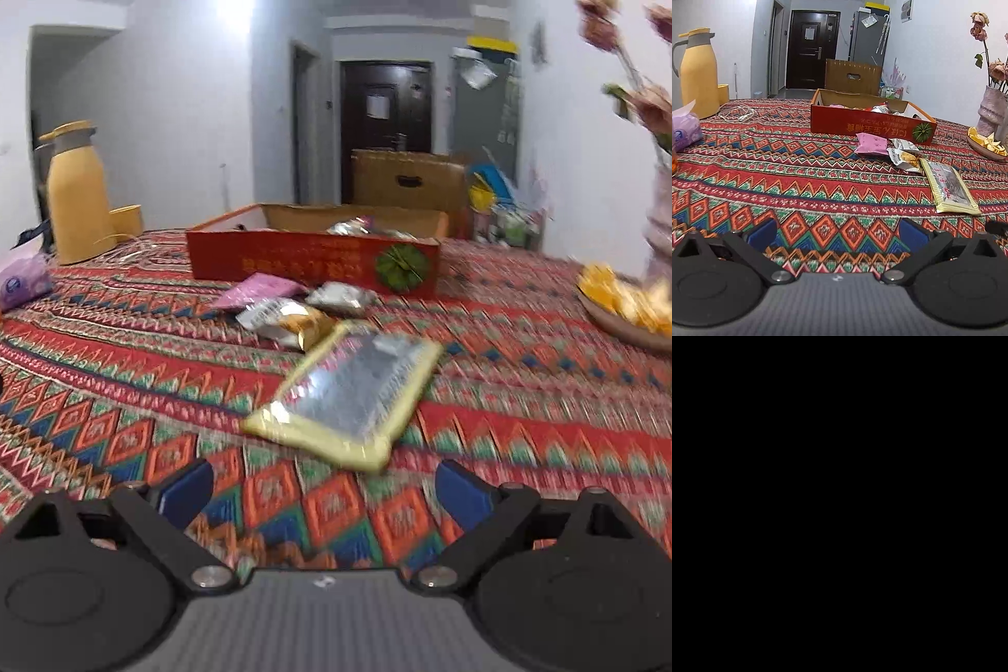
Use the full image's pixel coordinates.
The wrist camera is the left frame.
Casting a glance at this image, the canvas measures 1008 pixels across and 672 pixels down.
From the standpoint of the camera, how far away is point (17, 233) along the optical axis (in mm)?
2010

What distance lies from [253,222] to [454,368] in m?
0.464

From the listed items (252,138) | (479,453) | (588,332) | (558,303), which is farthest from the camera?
(252,138)

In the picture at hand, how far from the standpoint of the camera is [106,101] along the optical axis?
8.762 feet

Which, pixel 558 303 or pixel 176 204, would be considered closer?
pixel 558 303

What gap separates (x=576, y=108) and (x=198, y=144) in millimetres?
2685

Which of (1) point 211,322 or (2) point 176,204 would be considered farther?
(2) point 176,204

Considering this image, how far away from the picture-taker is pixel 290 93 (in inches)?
122.17

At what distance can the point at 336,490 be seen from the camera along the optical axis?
0.640 ft

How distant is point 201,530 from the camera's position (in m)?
0.168

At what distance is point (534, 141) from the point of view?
1.975 metres

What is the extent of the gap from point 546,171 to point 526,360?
6.365ft

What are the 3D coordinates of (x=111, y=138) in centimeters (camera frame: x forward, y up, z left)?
(284.9, 194.6, 209.7)

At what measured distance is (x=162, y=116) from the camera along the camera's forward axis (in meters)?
2.655

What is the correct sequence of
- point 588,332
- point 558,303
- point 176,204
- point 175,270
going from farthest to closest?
point 176,204
point 175,270
point 558,303
point 588,332

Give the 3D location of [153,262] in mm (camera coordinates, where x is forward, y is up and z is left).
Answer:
(595, 129, 309)

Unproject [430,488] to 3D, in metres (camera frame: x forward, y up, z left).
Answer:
(0.195, -0.083, -0.052)

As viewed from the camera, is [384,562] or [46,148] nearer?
[384,562]

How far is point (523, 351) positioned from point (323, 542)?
0.258m

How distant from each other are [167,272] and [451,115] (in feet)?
9.363

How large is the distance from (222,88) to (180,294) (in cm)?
283.6

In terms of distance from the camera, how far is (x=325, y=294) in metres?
0.404

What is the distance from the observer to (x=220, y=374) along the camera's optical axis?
0.976 ft
